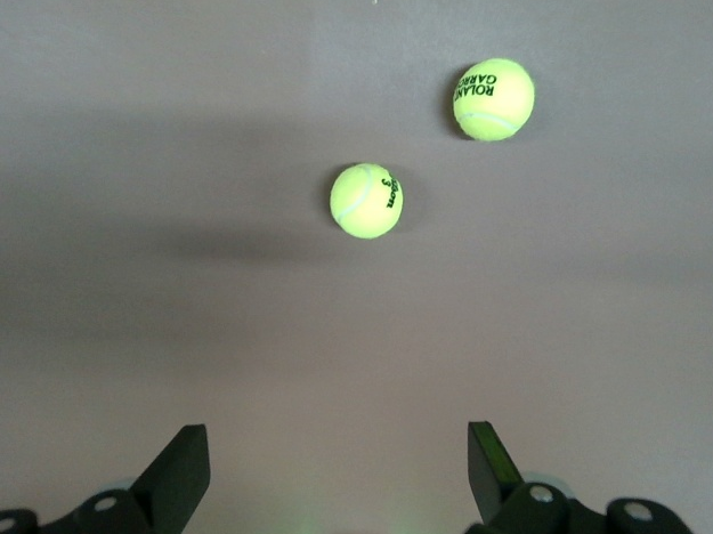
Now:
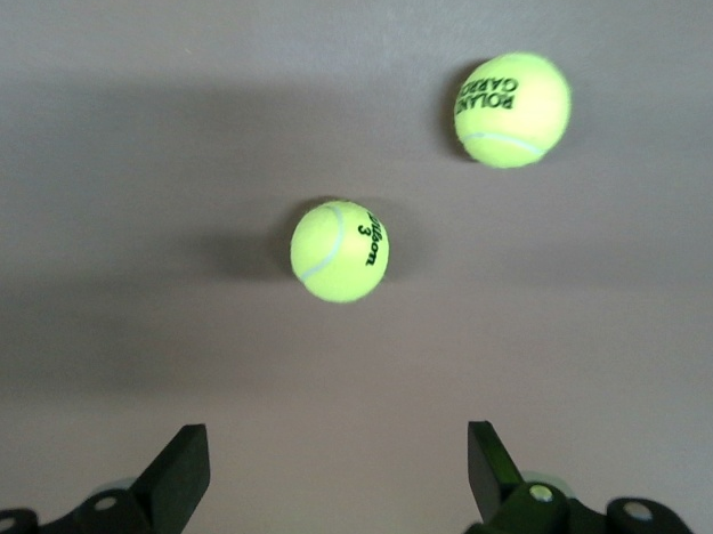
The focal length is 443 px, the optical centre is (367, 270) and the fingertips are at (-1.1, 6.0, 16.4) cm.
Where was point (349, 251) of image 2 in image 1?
[374, 197]
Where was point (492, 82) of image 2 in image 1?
[479, 77]
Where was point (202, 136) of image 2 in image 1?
[267, 114]
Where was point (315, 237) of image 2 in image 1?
[349, 186]
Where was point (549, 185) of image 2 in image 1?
[524, 158]
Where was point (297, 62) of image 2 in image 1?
[339, 61]
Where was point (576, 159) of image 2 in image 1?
[544, 138]
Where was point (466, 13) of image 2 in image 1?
[463, 30]
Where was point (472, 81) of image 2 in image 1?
[466, 77]
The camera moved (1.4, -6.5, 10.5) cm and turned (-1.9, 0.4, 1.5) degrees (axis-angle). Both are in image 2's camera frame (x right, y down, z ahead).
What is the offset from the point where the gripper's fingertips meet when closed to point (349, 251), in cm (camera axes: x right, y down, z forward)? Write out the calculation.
Same point in image 1: (374, 197)
Lens distortion: small
Corrected for the turn = (374, 197) rotated by (1.9, -0.4, -1.5) degrees = (369, 182)
Disparity in y = 182 − 251 = -69 px
Pixels from centre = 182 − 270 = -88 px
Depth = (focal length × move down − pixels from centre × move ahead) ÷ disparity = (443 × (-6.5) − (-88) × 10.5) ÷ (-69) = (-2879.5 − (-924)) ÷ (-69) = -1955.5 ÷ (-69) = 28.3 cm
Right of the camera = (x − centre x) × depth ÷ focal length = (349 − 367) × 28.3 ÷ 443 = -1.1 cm
Down from the camera = (y − centre y) × depth ÷ focal length = (251 − 270) × 28.3 ÷ 443 = -1.2 cm
Offset = (right, down, depth) − fingertips = (-1.1, -1.2, 28.3) − (-1.1, 6.0, 16.4) = (0.0, -7.2, 11.9) cm
Between the fingers? no
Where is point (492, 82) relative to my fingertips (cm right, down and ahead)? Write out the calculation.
Same point in image 1: (479, 77)
Lens distortion: small
Corrected for the turn = (479, 77) rotated by (1.9, -0.4, -1.5) degrees = (472, 57)
Disparity in y = 57 − 82 = -25 px
Pixels from centre = 57 − 270 = -213 px
Depth = (focal length × move down − pixels from centre × move ahead) ÷ disparity = (443 × (-6.5) − (-213) × 10.5) ÷ (-25) = (-2879.5 − (-2236.5)) ÷ (-25) = -643 ÷ (-25) = 25.7 cm
Right of the camera = (x − centre x) × depth ÷ focal length = (492 − 367) × 25.7 ÷ 443 = 7.3 cm
Down from the camera = (y − centre y) × depth ÷ focal length = (82 − 270) × 25.7 ÷ 443 = -10.9 cm
Offset = (right, down, depth) − fingertips = (7.3, -10.9, 25.7) − (-1.1, 6.0, 16.4) = (8.4, -16.9, 9.3) cm
Between the fingers? no
